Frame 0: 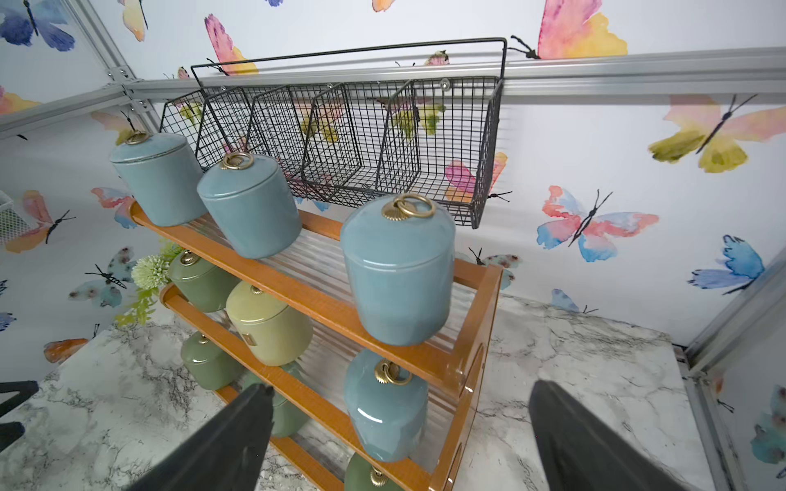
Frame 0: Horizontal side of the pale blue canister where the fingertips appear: right
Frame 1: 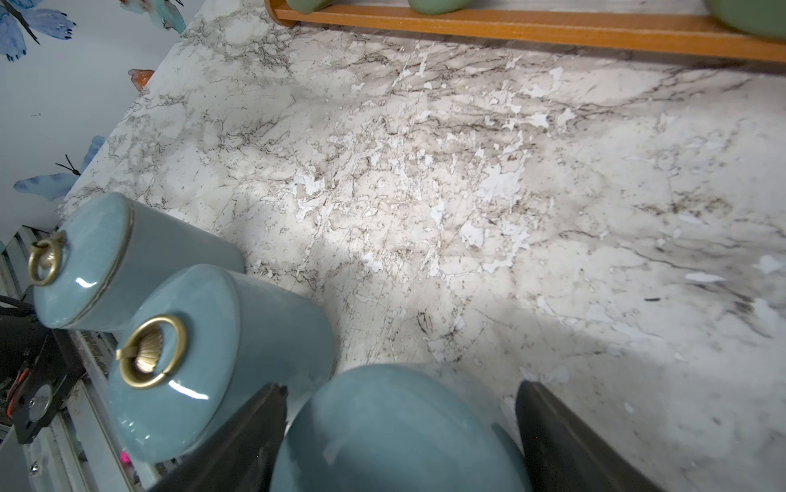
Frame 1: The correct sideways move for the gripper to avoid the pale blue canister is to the right.
